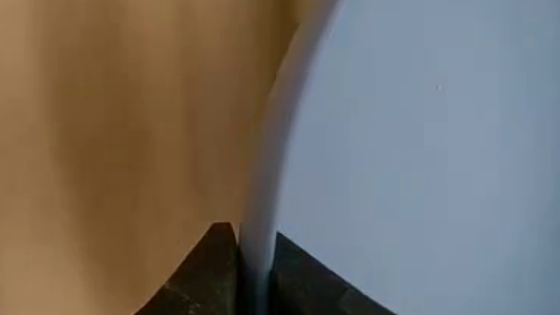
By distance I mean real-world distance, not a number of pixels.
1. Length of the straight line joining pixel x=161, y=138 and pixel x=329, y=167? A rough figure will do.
It's about 3 inches.
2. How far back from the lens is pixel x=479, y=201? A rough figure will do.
Pixel x=479, y=201 sits about 7 inches away.
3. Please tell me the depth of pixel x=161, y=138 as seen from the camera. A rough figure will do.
Approximately 7 inches.
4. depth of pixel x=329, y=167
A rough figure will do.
It's about 5 inches away.
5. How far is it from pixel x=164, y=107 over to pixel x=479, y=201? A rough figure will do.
Estimated: 4 inches.
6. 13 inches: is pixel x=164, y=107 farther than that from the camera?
Nope
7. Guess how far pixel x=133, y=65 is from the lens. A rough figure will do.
6 inches from the camera.
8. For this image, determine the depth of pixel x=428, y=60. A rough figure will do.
It's roughly 6 inches from the lens.
